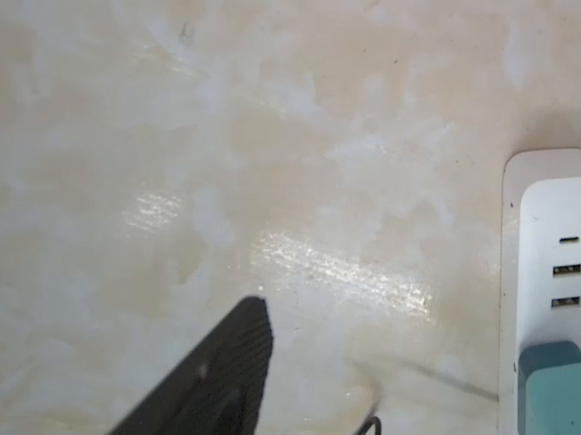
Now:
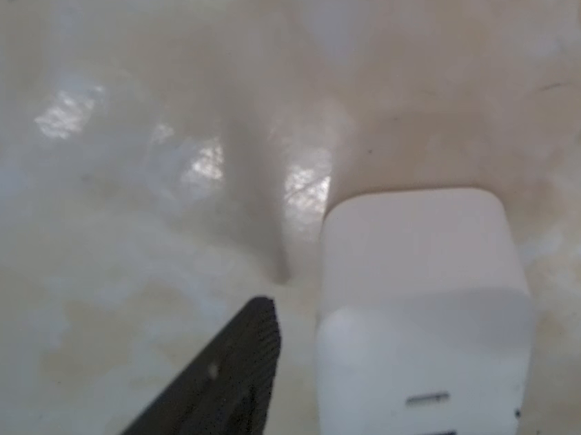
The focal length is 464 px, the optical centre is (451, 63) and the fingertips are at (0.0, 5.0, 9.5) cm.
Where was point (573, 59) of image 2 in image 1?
out of view
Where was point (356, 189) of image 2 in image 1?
[520, 149]
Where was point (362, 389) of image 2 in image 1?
[539, 231]
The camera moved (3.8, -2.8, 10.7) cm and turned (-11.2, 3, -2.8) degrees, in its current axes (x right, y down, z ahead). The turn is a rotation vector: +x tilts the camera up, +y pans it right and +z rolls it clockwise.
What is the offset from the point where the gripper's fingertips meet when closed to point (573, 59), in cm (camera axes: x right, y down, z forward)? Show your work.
In image 1: out of view, so can't triangulate
Estimated depth: about 9.4 cm
Right of the camera = (x - centre x) * depth / focal length = (573 - 451) * 9.4 / 464 = 2.5 cm
Down from the camera = (y - centre y) * depth / focal length = (59 - 63) * 9.4 / 464 = -0.1 cm
From the fingertips = (right, down, depth) - fingertips = (2.5, -0.1, 9.4) - (0.0, 5.0, 9.5) = (2.5, -5.1, -0.1) cm
Between the fingers? no
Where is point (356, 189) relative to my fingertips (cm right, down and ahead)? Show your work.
In image 1: (520, 149)
Lens distortion: small
Corrected for the turn = (520, 149) rotated by (11.2, -3, 2.8) degrees = (492, 60)
Parallax in x = 492 - 356 = 136 px
Pixels from centre = 492 - 451 = 41 px
Depth = (focal length * move right - pixels from centre * move ahead) / parallax = (464 * 3.8 - 41 * 10.7) / 136 = (1763.2 - 438.7) / 136 = 1324.5 / 136 = 9.7 cm
Right of the camera = (x - centre x) * depth / focal length = (356 - 451) * 9.7 / 464 = -2.0 cm
Down from the camera = (y - centre y) * depth / focal length = (189 - 63) * 9.7 / 464 = 2.6 cm
From the fingertips = (right, down, depth) - fingertips = (-2.0, 2.6, 9.7) - (0.0, 5.0, 9.5) = (-2.0, -2.4, 0.2) cm
Between the fingers? no
